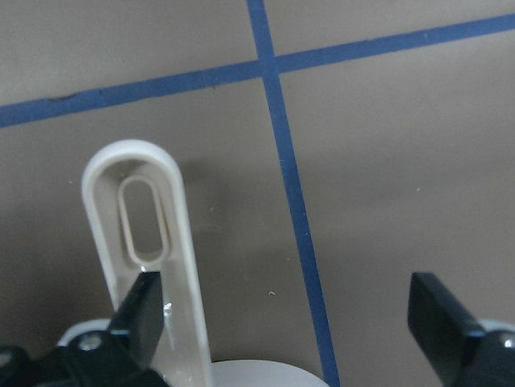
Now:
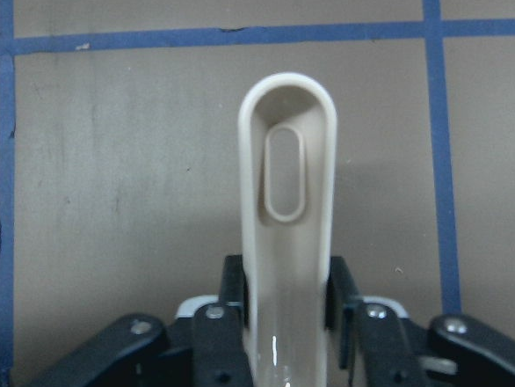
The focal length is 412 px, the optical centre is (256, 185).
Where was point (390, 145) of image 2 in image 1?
[246, 187]
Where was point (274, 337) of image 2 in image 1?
out of view
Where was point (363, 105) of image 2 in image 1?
[215, 154]
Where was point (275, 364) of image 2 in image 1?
out of view
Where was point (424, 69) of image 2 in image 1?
[266, 109]
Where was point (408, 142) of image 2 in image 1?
[262, 181]
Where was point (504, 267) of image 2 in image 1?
[355, 270]
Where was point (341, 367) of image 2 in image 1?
on the gripper
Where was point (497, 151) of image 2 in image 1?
[339, 173]
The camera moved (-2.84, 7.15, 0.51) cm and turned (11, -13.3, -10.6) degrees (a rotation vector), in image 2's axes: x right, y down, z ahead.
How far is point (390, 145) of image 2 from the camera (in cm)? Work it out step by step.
Match in image 1: (246, 187)
Lens distortion: small
With the camera's turn undone = (246, 187) rotated by (-11, 13.3, 10.6) degrees = (336, 275)
Shift in y = 275 - 145 = 130 px
Pixels from centre = 275 - 185 = 90 px
Depth = (focal length * move down - pixels from centre * move ahead) / shift = (412 * 7.15 - 90 * 0.51) / 130 = (2945.8 - 45.9) / 130 = 2899.9 / 130 = 22.3 cm
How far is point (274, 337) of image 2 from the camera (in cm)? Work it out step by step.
Match in image 1: out of view, so can't triangulate
Depth ~ 16.3 cm
